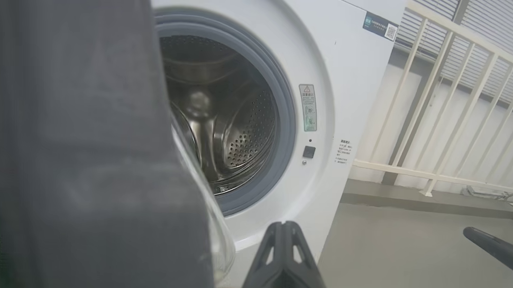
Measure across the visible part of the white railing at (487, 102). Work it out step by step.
Physical size: about 72.7 cm
Endpoints: (454, 183), (508, 53)
Size in pixels = sqrt((508 - 454)^2 + (183 - 53)^2) = 141 px
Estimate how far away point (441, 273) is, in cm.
103.5
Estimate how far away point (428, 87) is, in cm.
129.0
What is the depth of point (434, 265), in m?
1.073
